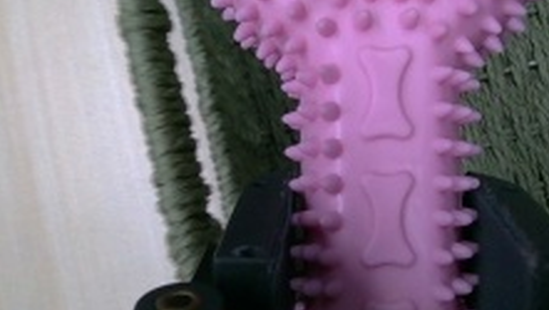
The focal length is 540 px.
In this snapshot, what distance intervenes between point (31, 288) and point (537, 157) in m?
0.231

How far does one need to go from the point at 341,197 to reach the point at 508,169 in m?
0.160

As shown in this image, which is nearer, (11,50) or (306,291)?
(306,291)

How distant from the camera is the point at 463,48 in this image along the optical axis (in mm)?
73

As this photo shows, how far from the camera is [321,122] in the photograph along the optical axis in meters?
0.077

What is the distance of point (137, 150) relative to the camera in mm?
253

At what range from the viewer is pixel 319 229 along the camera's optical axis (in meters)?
0.076

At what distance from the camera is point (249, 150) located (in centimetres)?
19.4

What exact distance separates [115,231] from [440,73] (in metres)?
0.207

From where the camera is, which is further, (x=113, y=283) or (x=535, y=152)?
(x=113, y=283)

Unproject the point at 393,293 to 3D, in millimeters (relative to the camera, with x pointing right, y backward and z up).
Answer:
(16, -72, -19)

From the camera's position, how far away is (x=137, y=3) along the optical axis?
124 mm

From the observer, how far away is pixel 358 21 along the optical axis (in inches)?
2.90

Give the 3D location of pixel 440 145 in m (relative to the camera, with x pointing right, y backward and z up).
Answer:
(0.023, -0.072, 0.001)

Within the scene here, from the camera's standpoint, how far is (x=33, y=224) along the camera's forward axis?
0.853ft

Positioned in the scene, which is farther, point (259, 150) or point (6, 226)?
point (6, 226)

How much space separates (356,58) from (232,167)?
9.6 cm

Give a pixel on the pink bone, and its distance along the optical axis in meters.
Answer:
(383, 112), 0.073 meters
